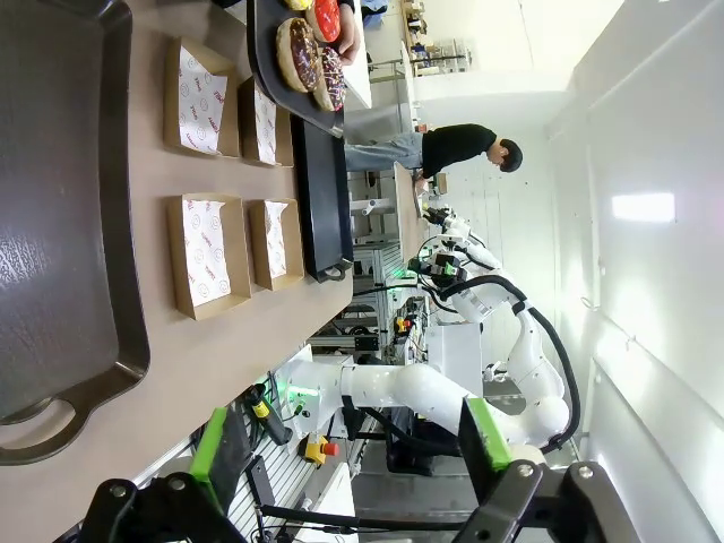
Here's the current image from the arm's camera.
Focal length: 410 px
Can you tell how far the spot at pixel (19,155) is from the camera?
A: 18.2 in
B: 69.9 in
C: 35.6 in
D: 9.3 in

D: 9.3 in

Can you tell how far the spot at pixel (455,42) is from the camera?
A: 89.2 in
B: 167.4 in

B: 167.4 in

Can you tell how far the spot at pixel (26,406) is from the camera?
A: 9.2 in
B: 36.4 in
C: 18.3 in
D: 4.6 in

A: 9.2 in

Can you tell how far the spot at pixel (253,86) is from the camera?
A: 22.6 in
B: 11.3 in

A: 22.6 in

